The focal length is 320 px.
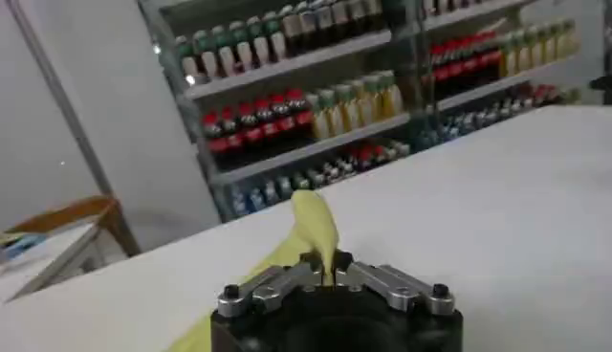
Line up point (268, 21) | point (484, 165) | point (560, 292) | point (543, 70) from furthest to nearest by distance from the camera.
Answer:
point (543, 70)
point (268, 21)
point (484, 165)
point (560, 292)

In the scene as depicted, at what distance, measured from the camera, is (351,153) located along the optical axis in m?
1.518

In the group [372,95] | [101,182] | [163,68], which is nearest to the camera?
[163,68]

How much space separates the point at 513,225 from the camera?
0.354 metres

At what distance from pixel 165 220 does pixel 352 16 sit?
149.0cm

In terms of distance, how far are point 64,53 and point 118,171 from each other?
0.637m

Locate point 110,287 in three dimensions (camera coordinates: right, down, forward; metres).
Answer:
(-0.313, 0.171, 0.497)

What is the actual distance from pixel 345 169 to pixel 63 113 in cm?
147.6

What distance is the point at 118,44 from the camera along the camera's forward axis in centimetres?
159.9

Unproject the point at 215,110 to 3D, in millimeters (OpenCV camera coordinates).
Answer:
(-446, -338, 1537)

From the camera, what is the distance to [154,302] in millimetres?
417

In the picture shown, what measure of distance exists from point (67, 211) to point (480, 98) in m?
2.194

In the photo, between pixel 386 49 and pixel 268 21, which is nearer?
pixel 268 21

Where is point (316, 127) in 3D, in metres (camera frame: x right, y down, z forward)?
(0.043, -0.224, 1.363)

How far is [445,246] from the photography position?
0.354 metres

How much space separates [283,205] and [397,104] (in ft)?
3.275

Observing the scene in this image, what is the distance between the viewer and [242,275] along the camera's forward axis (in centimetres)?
42.0

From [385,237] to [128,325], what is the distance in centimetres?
33.9

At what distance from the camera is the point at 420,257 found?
347 mm

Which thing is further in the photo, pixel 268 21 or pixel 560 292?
pixel 268 21

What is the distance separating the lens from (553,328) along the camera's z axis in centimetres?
22.8

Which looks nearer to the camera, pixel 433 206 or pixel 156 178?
pixel 433 206

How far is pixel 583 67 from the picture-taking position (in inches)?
83.45
